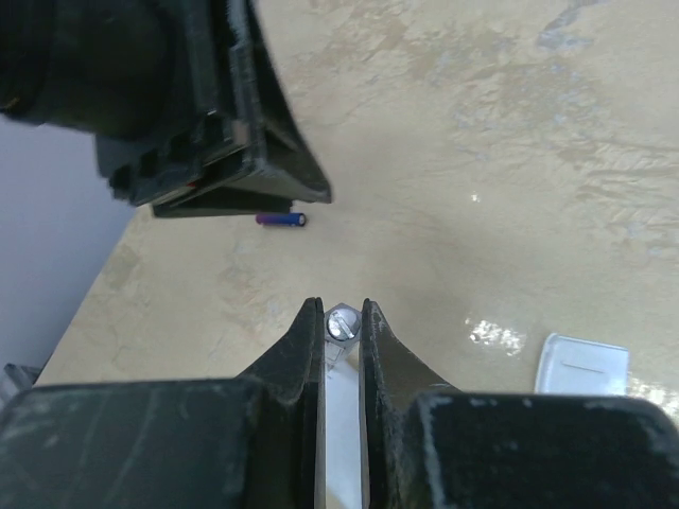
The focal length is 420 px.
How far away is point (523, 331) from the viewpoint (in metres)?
0.21

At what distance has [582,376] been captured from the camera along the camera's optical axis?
7.62 inches

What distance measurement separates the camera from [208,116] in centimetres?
14.2

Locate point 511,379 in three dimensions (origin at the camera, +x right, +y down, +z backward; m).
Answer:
(0.082, 0.059, -0.209)

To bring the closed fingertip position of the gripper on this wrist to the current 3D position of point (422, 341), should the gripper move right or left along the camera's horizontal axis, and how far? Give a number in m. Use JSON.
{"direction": "right", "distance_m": 0.044}

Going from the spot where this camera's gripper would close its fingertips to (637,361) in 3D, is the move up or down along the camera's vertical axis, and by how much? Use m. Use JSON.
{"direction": "down", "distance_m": 0.028}

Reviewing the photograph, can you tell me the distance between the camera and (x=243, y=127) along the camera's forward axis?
14.6 centimetres

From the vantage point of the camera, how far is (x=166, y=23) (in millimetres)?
143

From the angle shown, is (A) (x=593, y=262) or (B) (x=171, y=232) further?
(B) (x=171, y=232)

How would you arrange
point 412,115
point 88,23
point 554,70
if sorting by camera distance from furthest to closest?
point 412,115, point 554,70, point 88,23

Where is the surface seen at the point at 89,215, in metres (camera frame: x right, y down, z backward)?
(-0.263, -0.046, -0.420)

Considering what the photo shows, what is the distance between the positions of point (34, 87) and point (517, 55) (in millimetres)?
275

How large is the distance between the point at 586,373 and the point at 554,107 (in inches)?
6.27

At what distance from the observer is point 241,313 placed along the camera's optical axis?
0.31 meters

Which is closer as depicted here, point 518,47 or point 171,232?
point 518,47

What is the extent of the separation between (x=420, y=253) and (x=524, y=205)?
66 mm

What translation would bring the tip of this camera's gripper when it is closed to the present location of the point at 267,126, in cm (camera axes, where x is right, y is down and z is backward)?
(-3.3, -7.6, -3.0)

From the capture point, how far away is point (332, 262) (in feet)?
0.94

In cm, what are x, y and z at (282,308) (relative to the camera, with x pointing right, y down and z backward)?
(-4.6, 3.3, -29.3)

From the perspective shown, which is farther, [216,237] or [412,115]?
[216,237]

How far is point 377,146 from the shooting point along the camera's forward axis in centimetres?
30.7

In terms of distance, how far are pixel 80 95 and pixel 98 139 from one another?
49 mm

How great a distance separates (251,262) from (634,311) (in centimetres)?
24.7

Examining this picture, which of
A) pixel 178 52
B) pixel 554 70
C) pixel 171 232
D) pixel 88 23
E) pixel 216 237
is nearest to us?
pixel 88 23

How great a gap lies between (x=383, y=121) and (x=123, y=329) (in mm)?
284

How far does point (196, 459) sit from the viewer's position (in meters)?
0.03

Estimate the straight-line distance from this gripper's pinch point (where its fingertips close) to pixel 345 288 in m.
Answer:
0.13
